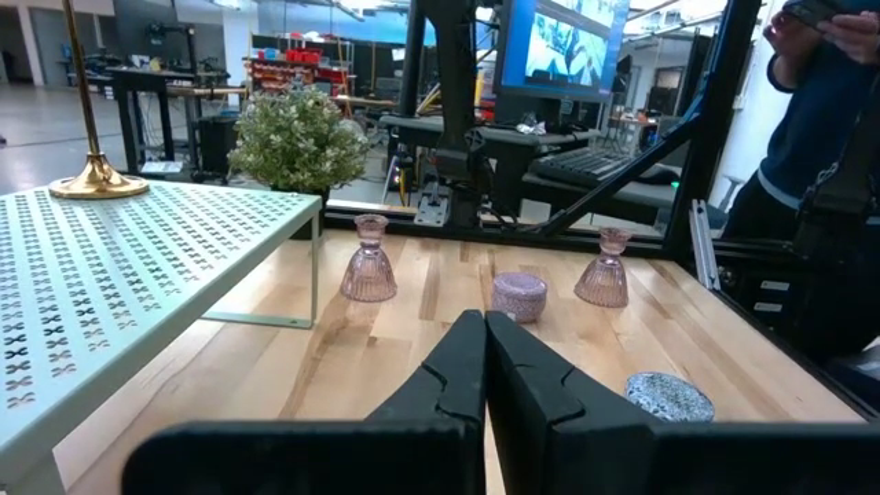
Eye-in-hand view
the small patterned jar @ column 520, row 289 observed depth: 18.3 inches
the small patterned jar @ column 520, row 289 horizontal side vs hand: Right
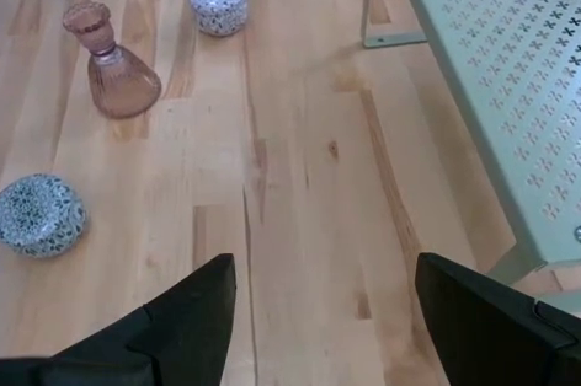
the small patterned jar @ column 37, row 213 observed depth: 11.6 inches
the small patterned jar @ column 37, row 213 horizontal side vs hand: Left
